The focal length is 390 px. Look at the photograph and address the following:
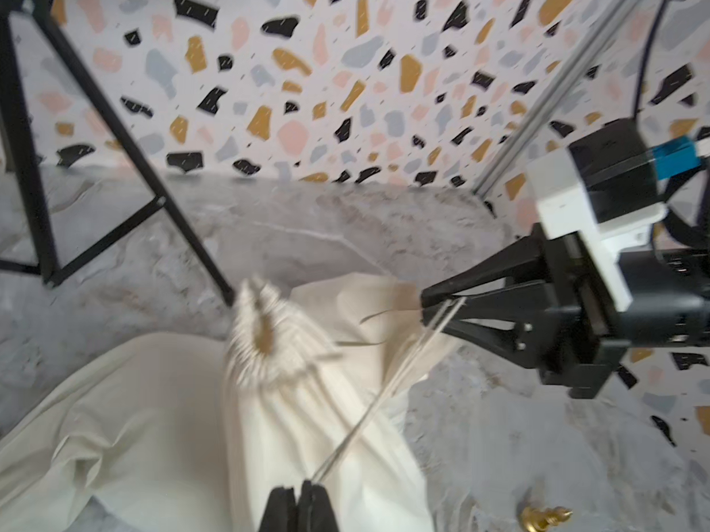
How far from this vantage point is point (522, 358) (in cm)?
27.9

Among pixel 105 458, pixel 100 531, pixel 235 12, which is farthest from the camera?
pixel 235 12

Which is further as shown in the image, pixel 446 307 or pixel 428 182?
pixel 428 182

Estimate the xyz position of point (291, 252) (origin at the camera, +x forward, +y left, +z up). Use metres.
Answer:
(0.548, 0.095, 0.017)

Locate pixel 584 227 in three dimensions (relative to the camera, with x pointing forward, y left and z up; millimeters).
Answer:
(200, -105, 16)

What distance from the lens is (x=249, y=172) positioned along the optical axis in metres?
0.634

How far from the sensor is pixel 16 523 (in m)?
0.234

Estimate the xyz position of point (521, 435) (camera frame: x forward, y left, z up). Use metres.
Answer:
(0.528, -0.210, -0.207)

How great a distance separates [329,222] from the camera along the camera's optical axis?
628 mm

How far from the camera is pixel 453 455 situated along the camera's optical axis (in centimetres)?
46.1

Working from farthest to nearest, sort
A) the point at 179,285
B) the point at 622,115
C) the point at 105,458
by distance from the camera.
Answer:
the point at 622,115, the point at 179,285, the point at 105,458

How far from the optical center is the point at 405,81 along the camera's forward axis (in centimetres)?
65.4

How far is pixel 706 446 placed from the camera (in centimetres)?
68.0

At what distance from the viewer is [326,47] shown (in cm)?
55.1

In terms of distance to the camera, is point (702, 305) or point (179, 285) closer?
point (702, 305)

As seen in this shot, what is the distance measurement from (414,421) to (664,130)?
61.2 cm

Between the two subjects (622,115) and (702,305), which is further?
(622,115)

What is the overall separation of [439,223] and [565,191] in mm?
588

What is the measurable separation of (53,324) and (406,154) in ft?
2.093

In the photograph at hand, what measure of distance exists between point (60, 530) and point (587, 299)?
1.267 feet

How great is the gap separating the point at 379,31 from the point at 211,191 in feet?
1.050

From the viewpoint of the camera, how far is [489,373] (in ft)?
1.878

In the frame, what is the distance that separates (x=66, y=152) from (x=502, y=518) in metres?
0.677
